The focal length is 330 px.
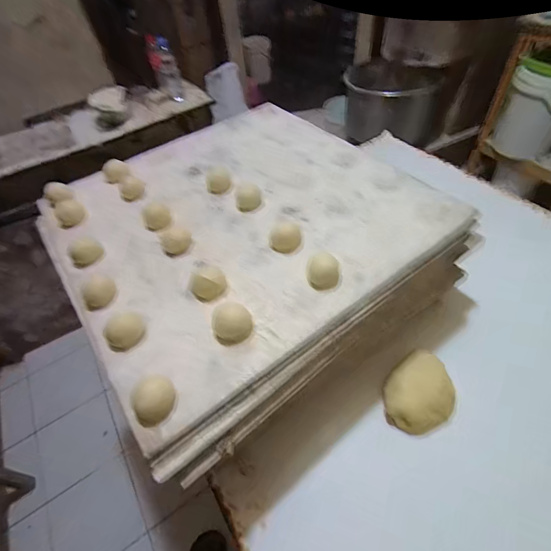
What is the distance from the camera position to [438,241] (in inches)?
19.26

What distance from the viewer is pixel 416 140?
2066 mm

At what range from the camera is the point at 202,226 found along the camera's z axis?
1.831 feet

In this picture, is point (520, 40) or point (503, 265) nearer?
point (503, 265)

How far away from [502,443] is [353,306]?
85.2 centimetres

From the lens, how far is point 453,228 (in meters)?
0.502

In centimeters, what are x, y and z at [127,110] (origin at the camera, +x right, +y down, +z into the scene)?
(-70.0, -77.8, 154.5)

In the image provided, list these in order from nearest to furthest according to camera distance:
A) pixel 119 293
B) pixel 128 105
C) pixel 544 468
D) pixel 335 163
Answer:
pixel 119 293 → pixel 335 163 → pixel 544 468 → pixel 128 105

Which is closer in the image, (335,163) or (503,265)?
(335,163)

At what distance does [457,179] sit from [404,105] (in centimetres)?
116.5

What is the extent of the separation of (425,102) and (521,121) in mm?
526

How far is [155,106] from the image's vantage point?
1.614m

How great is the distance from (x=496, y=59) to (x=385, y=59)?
56.3cm

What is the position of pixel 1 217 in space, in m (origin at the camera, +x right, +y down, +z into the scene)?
(-1.273, -0.271, 1.519)

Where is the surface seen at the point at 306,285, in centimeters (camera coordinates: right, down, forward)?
(4.4, 1.4, 46.4)

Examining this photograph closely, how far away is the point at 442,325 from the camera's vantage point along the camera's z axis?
0.701m

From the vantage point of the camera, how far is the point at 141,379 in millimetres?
388

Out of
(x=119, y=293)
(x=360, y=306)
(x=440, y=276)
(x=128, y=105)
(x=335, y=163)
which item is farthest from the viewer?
(x=128, y=105)

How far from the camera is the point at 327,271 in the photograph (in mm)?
457

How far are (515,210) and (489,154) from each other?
4.640 ft

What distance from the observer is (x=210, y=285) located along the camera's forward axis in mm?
442

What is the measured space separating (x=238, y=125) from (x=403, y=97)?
58.08 inches

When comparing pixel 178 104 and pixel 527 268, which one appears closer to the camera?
pixel 527 268
